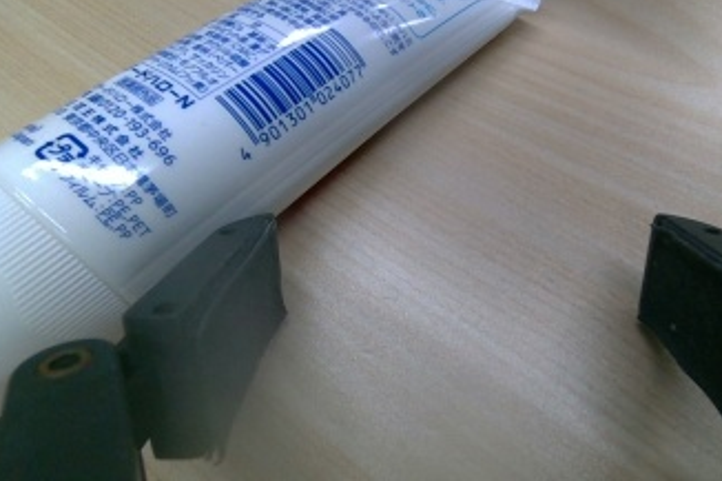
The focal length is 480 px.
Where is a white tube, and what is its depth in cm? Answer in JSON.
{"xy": [191, 142], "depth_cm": 8.6}
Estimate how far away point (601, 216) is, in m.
0.12
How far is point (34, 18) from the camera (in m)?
0.15
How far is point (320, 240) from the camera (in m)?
0.11
